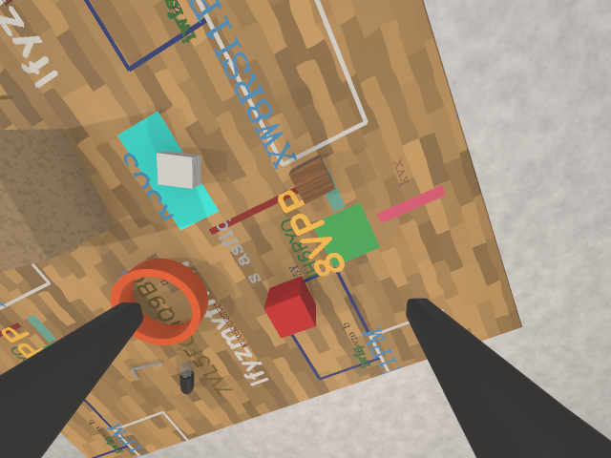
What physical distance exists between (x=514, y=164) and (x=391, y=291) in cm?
95.2

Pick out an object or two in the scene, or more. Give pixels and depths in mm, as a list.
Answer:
- hex key (142, 366): 354 mm
- cube (290, 307): 276 mm
- box (45, 197): 230 mm
- block (311, 179): 243 mm
- plug (186, 378): 344 mm

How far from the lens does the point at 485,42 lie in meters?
0.86

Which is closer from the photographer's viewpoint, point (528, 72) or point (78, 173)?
point (78, 173)

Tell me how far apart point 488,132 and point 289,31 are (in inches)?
37.55

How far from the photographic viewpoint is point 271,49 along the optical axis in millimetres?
237

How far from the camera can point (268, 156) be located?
0.27 m

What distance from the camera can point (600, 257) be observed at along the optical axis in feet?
3.54

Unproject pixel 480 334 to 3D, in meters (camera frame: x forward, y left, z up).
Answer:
(0.324, -0.197, -0.119)

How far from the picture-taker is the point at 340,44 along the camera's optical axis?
0.769 feet

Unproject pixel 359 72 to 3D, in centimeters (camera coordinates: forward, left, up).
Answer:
(24.1, -4.5, 13.1)

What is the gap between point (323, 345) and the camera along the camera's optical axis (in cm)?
33.7

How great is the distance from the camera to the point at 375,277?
305 mm

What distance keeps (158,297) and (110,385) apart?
160 mm

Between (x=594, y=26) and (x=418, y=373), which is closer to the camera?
(x=594, y=26)

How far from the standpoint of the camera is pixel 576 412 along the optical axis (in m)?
1.34

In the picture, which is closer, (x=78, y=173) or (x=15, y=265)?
(x=15, y=265)

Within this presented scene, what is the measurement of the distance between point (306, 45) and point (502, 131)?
973 millimetres
